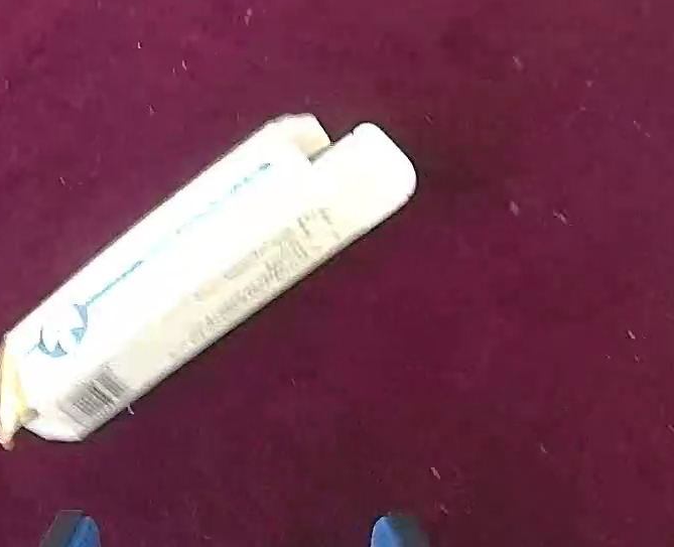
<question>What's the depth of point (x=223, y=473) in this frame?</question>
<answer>16.6 cm.</answer>
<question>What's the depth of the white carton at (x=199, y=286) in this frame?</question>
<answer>16.0 cm.</answer>
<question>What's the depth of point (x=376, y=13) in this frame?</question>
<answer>21.5 cm.</answer>
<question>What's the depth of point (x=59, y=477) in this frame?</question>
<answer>17.6 cm.</answer>
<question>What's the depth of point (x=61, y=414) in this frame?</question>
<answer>16.0 cm.</answer>
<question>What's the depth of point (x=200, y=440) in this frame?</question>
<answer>17.1 cm.</answer>
